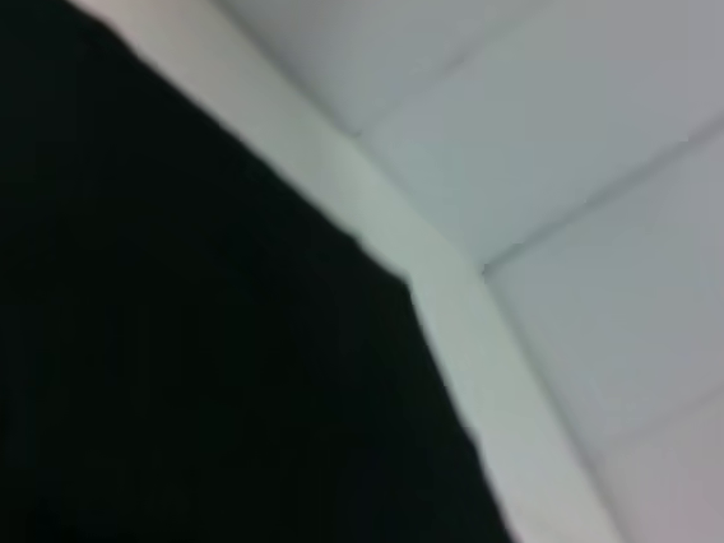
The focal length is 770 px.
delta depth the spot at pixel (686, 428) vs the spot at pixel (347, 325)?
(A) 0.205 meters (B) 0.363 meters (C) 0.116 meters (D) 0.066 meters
B
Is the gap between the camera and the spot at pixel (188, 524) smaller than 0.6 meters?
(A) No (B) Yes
B
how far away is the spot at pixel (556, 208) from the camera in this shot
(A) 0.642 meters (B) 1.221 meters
B
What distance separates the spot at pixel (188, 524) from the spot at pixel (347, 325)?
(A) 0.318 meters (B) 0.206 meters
A
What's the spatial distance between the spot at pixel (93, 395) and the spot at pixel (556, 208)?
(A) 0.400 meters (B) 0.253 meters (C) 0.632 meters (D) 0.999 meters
D
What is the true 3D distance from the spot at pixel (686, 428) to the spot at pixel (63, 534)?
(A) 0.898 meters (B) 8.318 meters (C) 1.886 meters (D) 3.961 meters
A
